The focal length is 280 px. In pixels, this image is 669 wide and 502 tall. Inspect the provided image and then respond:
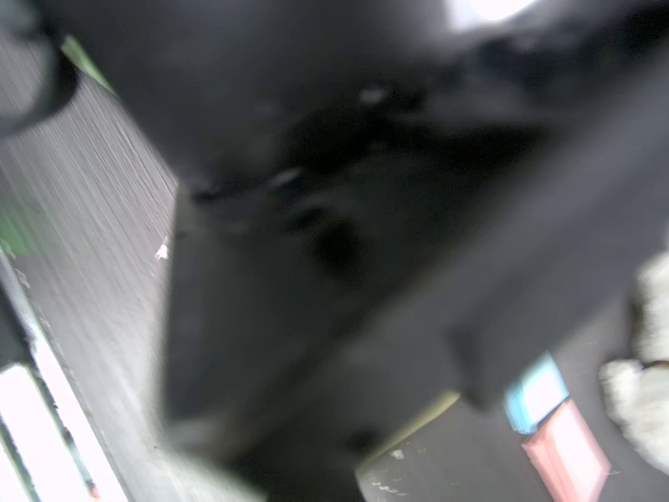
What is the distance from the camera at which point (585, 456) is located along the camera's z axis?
0.31 meters

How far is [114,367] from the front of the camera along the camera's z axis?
21.6 cm

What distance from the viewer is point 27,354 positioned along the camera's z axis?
0.657 ft

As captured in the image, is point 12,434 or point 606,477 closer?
point 12,434

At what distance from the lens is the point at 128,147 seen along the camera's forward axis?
0.844 feet

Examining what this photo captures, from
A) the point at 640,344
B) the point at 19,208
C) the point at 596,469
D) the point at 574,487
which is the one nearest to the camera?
the point at 19,208

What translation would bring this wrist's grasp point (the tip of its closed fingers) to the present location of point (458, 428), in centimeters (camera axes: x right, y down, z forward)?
(12.8, 11.5, 19.4)

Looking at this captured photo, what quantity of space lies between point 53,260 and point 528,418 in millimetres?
467

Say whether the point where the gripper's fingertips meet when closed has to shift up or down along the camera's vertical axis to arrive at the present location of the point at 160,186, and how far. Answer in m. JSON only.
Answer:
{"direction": "up", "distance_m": 0.109}

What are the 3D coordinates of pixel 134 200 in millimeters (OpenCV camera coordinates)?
(-184, -43, 248)

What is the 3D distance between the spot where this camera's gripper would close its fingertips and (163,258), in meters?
0.22

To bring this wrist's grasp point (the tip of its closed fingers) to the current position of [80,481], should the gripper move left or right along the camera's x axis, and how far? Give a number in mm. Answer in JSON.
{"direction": "left", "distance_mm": 182}

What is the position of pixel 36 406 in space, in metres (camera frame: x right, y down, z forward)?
(-0.223, 0.108, 0.195)

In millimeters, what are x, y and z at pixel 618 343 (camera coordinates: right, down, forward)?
(361, 110, 379)

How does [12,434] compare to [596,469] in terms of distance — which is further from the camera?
[596,469]

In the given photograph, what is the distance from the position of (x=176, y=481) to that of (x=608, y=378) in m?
0.47

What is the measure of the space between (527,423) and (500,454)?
42mm

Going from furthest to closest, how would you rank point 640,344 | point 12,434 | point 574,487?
point 640,344, point 574,487, point 12,434

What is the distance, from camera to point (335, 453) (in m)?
0.07

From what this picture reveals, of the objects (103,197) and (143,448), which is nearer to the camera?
(143,448)

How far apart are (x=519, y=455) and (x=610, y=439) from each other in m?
0.13

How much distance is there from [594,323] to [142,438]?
1.674 feet

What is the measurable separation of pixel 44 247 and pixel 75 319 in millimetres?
64

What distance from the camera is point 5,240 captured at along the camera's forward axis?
0.21 meters

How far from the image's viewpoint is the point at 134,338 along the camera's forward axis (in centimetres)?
22.4

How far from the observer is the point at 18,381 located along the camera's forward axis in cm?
19.5

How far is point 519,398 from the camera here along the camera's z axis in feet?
1.00
